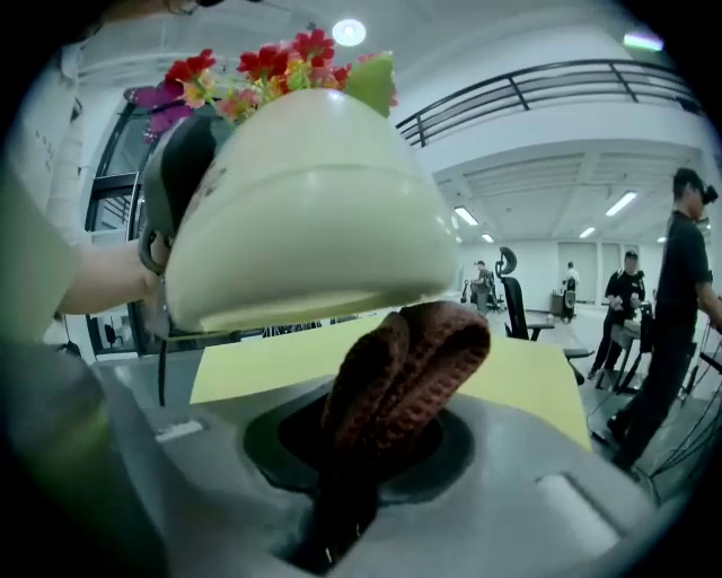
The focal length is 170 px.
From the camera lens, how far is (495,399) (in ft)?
0.966

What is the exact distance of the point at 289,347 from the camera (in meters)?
0.633

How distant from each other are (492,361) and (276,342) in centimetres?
82.4

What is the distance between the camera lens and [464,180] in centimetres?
220.6

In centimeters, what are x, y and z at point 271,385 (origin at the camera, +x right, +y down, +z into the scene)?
(-24.3, 25.3, 38.5)

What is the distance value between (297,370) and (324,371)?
8.4 cm

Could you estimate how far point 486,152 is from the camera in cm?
133.8

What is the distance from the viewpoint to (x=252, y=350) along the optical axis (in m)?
0.580

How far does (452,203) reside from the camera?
3.233 meters

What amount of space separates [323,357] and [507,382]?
1.861 ft

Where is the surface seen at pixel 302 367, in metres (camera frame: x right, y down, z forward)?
(-0.187, 0.242, 0.488)

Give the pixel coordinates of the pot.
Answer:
(306, 215)

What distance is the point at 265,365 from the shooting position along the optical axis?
0.484m

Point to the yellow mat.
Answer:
(543, 379)

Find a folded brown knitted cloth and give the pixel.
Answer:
[402,368]

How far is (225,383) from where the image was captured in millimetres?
361
